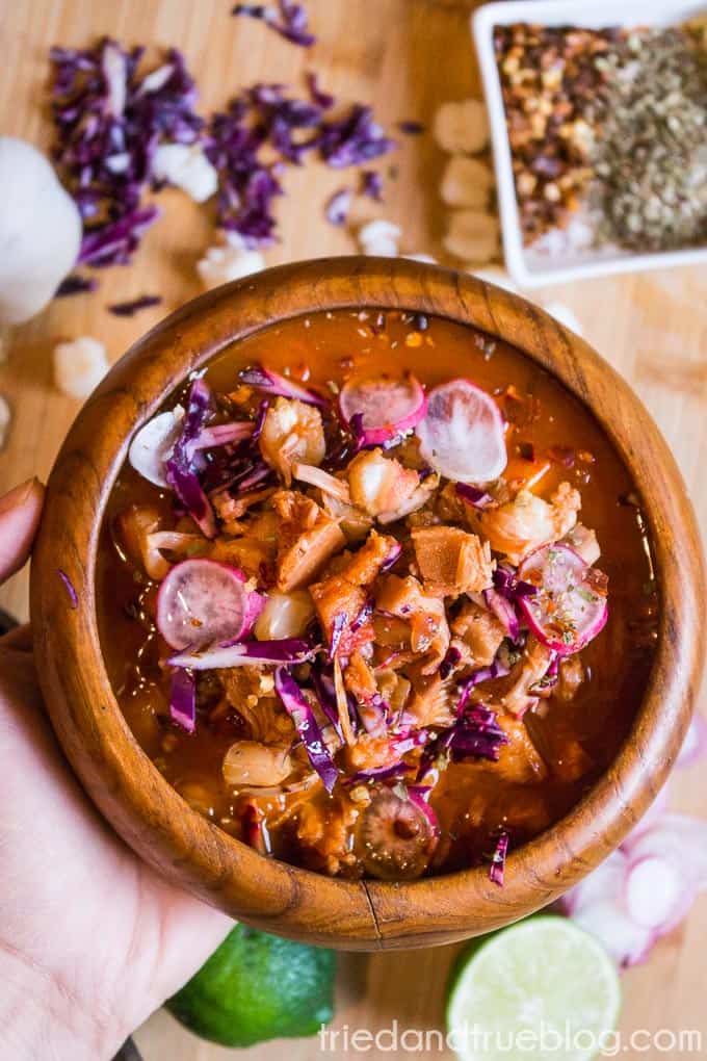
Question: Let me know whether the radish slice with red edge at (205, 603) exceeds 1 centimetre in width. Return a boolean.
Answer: True

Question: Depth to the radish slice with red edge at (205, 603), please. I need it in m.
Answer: Approximately 0.396 metres.

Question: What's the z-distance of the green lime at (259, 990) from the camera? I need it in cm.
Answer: Approximately 49.3 centimetres.

